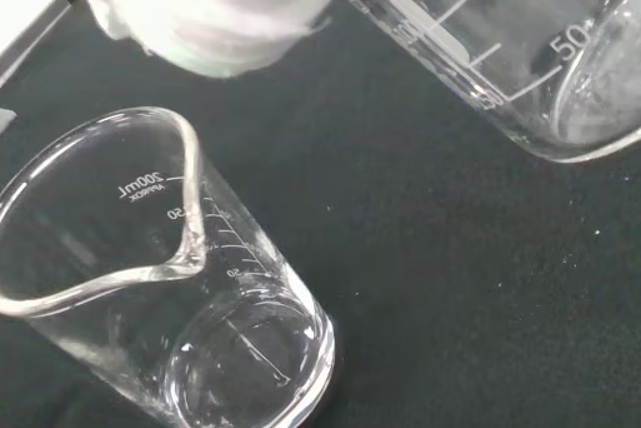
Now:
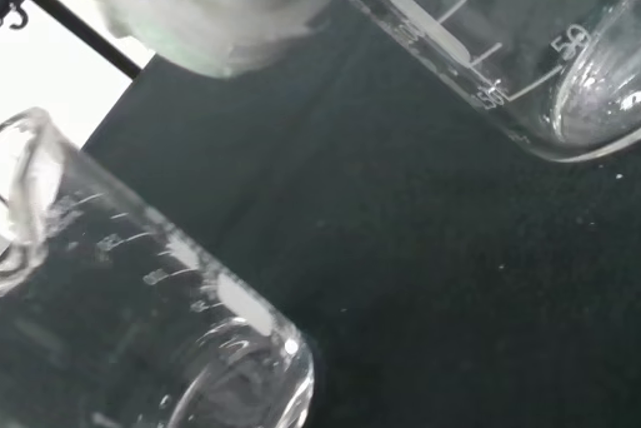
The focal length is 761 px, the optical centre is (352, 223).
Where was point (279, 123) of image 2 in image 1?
[270, 95]
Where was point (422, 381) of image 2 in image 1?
[432, 366]
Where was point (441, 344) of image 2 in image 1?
[447, 339]
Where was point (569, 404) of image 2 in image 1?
[554, 403]
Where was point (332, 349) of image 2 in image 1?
[347, 326]
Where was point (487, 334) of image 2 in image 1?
[487, 338]
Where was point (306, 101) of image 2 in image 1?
[299, 80]
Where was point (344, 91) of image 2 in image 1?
[340, 81]
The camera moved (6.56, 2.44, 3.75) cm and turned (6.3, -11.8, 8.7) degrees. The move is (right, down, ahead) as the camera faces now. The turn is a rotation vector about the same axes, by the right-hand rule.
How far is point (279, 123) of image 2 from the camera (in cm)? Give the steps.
In image 1: (270, 95)
Lens distortion: small
With the camera's turn undone = (270, 95) rotated by (-6.3, 11.8, -8.7) degrees = (415, 182)
Shift in x = 415 - 279 = 136 px
Pixels from centre = 415 - 352 = 63 px
Depth = (focal length × move right - pixels from centre × move ahead) / shift = (761 × 6.56 - 63 × 3.75) / 136 = (4992.16 - 236.25) / 136 = 4755.91 / 136 = 35.0 cm
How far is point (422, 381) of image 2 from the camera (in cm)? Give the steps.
In image 1: (432, 366)
Lens distortion: small
With the camera's turn undone = (432, 366) rotated by (-6.3, 11.8, -8.7) degrees = (630, 437)
Shift in x = 630 - 422 = 208 px
Pixels from centre = 630 - 352 = 278 px
Depth = (focal length × move right - pixels from centre × move ahead) / shift = (761 × 6.56 - 278 × 3.75) / 208 = (4992.16 - 1042.5) / 208 = 3949.66 / 208 = 19.0 cm
